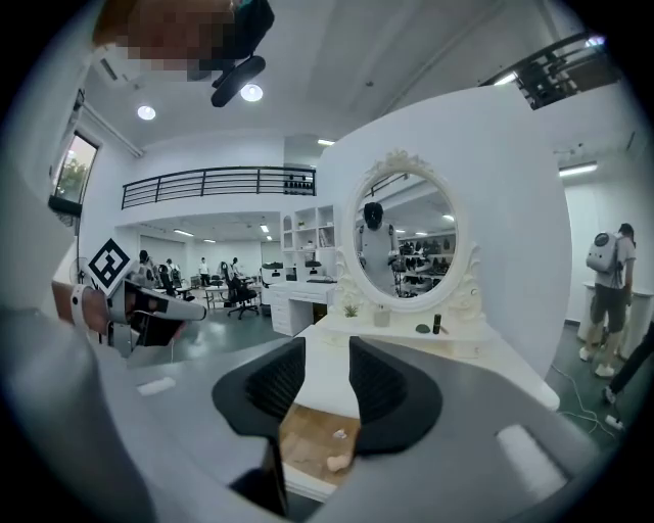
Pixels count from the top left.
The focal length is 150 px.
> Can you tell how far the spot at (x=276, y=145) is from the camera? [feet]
By my estimate, the spot at (x=276, y=145) is 12 feet from the camera.
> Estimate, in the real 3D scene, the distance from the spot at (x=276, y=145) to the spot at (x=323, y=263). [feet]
The 3D distance between the spot at (x=276, y=145) and the spot at (x=323, y=263) comes to 12 feet.
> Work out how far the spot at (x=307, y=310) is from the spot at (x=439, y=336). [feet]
From the spot at (x=307, y=310) to the spot at (x=439, y=336) it is 7 feet.
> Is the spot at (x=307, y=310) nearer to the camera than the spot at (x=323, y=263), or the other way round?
Looking at the spot at (x=323, y=263) and the spot at (x=307, y=310), what sits nearer the lens is the spot at (x=307, y=310).
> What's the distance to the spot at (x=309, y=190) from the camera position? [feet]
From the lens, the spot at (x=309, y=190) is about 13 feet away.
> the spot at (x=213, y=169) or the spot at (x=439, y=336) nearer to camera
In the depth comparison of the spot at (x=213, y=169) and the spot at (x=439, y=336), the closer one is the spot at (x=439, y=336).
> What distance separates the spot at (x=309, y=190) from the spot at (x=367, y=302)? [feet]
distance from the spot at (x=309, y=190) to the spot at (x=367, y=302) is roughly 13 feet
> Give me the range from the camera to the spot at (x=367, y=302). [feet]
The range from the camera to the spot at (x=367, y=302) is 2 feet.
